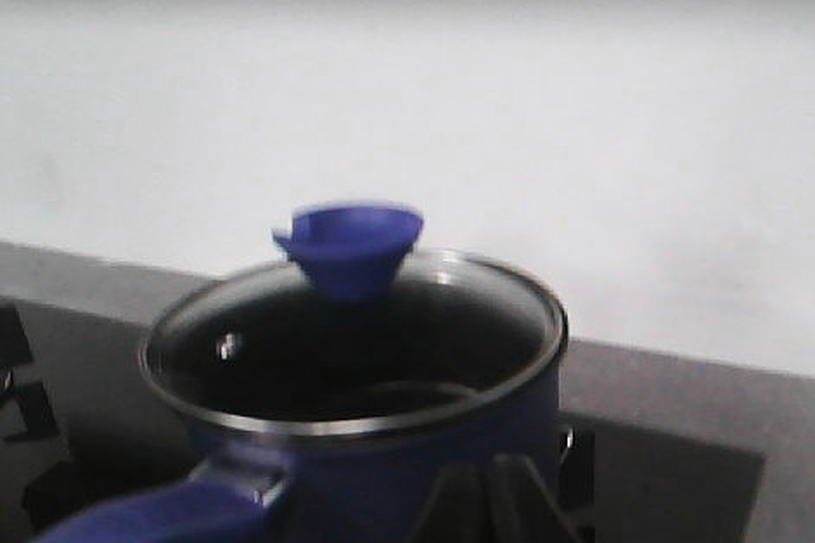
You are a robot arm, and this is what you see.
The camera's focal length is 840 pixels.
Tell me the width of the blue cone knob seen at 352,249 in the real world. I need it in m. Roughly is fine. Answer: It measures about 0.05 m.
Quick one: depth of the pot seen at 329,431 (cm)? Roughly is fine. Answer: Estimated at 28 cm.
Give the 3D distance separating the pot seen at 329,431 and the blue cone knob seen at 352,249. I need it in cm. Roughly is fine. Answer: approx 7 cm
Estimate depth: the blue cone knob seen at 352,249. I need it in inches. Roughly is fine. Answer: About 12 in.
